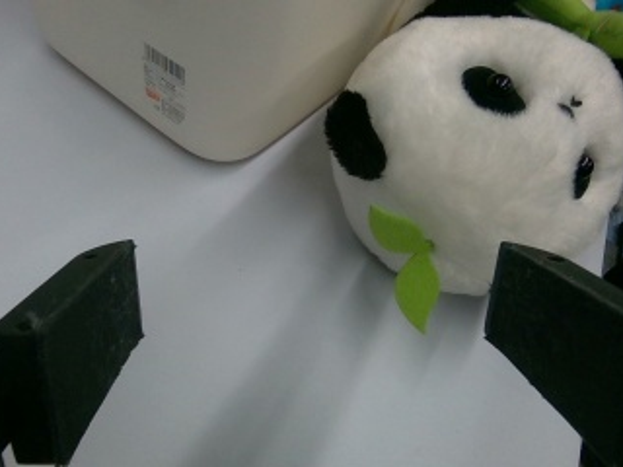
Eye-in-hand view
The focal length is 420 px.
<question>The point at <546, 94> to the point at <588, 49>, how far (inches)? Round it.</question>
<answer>Somewhere around 1 in.</answer>
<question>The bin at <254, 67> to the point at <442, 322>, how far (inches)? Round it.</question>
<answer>Somewhere around 6 in.</answer>
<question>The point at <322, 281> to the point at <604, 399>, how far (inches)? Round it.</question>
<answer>Somewhere around 6 in.</answer>
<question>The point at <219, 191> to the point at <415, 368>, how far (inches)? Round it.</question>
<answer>Somewhere around 5 in.</answer>
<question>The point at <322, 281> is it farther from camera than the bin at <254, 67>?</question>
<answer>yes</answer>
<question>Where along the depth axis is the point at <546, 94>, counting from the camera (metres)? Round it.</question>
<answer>0.17 m, roughly.</answer>
